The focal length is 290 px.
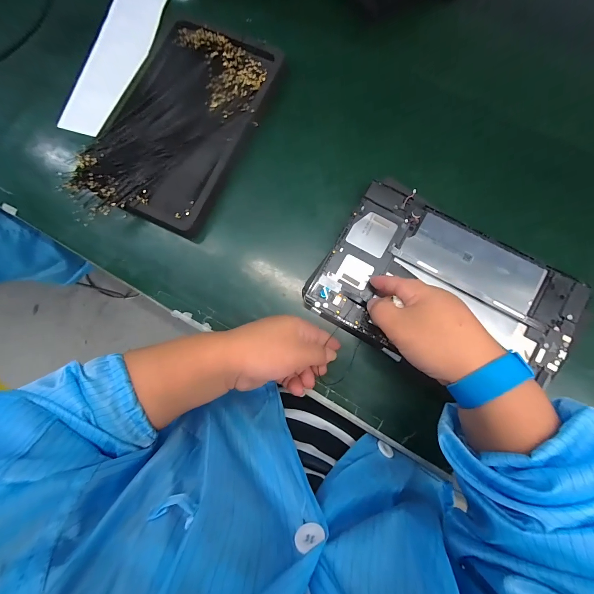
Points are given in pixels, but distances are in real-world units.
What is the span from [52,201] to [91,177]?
81 mm

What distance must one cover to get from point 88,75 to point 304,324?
423 mm

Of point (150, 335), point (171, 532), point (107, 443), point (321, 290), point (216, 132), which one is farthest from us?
point (150, 335)

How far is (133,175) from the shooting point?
1.059ft

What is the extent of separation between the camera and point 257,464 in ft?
0.82

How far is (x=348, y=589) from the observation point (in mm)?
172

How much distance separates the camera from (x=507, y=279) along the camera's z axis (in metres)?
0.29

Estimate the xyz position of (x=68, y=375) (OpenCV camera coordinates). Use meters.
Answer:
(-0.169, 0.058, 0.215)

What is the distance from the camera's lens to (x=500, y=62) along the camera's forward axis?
0.35 metres

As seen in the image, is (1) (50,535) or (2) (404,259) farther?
(2) (404,259)

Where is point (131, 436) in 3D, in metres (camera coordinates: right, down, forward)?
(-0.125, 0.106, 0.220)

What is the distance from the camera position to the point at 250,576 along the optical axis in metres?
0.16

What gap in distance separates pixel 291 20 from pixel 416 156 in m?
0.23

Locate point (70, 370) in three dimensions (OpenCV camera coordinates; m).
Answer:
(-0.170, 0.055, 0.218)

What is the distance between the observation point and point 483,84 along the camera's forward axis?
344 mm

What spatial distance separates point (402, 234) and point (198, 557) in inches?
11.73

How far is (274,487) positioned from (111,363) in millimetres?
161

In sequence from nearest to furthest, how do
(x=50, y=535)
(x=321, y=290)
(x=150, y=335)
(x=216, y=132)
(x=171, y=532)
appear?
1. (x=50, y=535)
2. (x=171, y=532)
3. (x=321, y=290)
4. (x=216, y=132)
5. (x=150, y=335)

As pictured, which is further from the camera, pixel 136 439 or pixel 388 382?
pixel 388 382

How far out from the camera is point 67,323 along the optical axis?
1.04 meters

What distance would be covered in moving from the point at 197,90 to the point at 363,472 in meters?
0.45

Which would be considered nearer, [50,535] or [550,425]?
[50,535]

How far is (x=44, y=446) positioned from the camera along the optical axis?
17.7cm
